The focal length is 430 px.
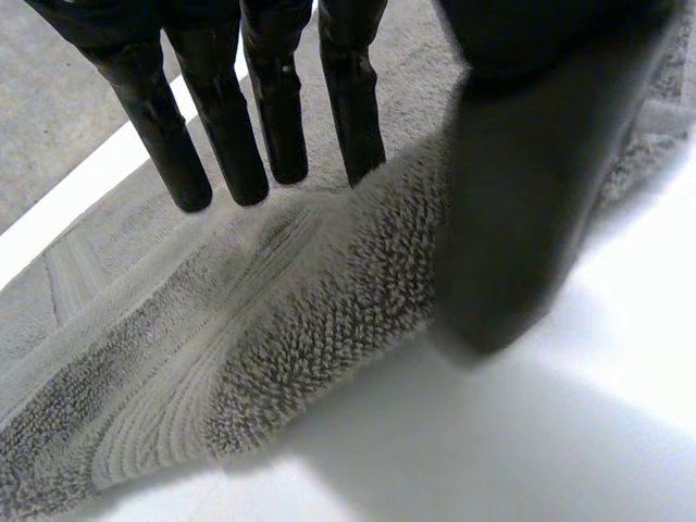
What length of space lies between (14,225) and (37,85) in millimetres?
169

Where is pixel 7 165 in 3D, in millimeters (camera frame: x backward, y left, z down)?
(-499, 403, -117)

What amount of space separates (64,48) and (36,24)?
3.2 cm

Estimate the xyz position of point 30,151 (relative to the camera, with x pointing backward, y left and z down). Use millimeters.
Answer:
(-511, 384, -136)

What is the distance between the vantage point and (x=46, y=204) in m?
0.511

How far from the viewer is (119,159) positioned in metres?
0.508

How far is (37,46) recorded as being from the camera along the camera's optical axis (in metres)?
0.492

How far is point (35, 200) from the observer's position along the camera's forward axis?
52.3 cm

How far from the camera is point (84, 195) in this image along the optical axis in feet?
1.595

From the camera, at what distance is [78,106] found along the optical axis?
53.1cm

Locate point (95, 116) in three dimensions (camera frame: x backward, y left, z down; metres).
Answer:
(-0.547, 0.328, -0.191)

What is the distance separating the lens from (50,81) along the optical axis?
508 millimetres

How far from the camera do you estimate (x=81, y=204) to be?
0.476 meters

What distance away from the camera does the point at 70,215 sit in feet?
1.544

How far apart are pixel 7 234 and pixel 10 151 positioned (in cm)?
9.7
